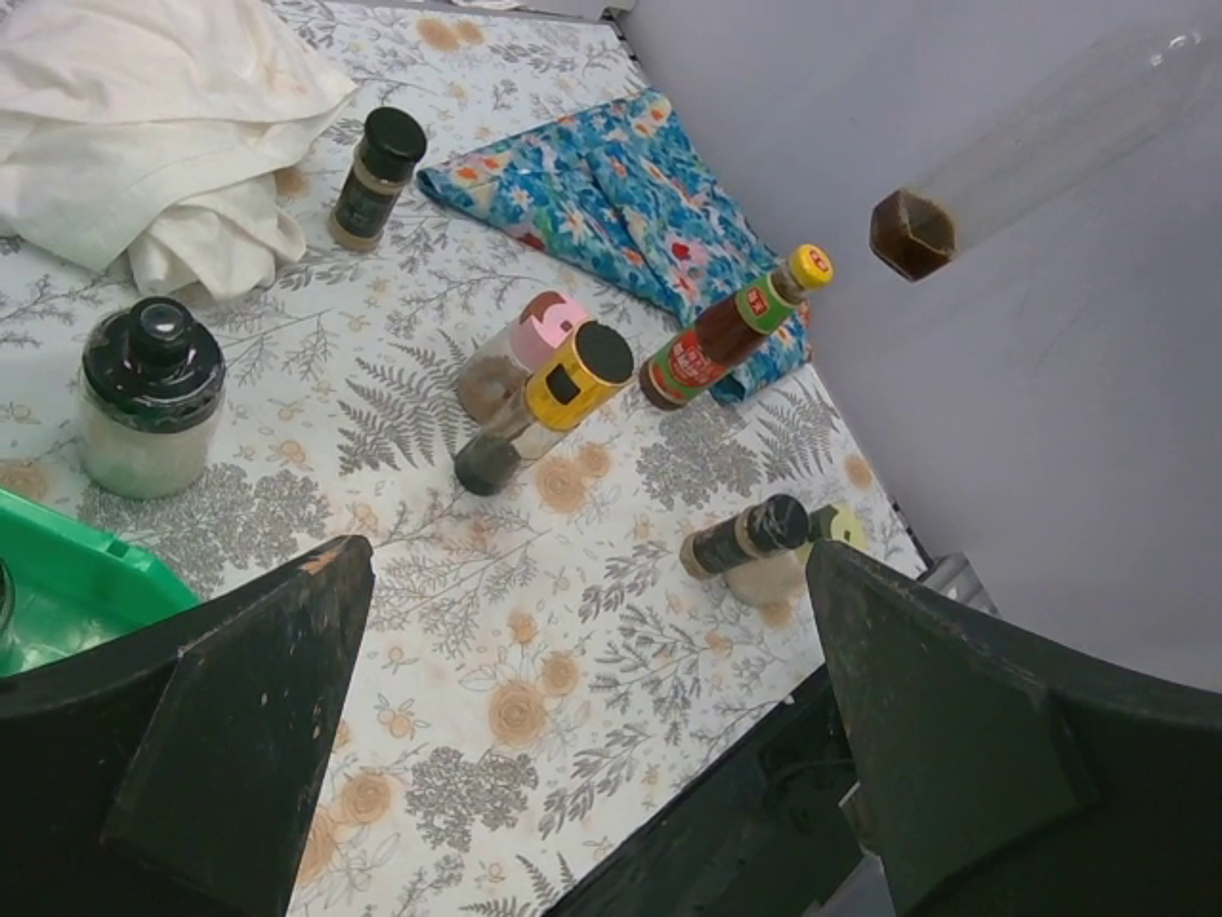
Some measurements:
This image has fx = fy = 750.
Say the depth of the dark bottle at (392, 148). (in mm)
474 millimetres

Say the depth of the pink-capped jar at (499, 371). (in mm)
514 millimetres

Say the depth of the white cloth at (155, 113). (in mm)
438 millimetres

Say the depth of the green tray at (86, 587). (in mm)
358 millimetres

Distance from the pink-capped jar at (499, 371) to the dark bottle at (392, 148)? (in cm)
16 centimetres

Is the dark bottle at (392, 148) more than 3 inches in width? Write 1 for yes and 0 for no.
0

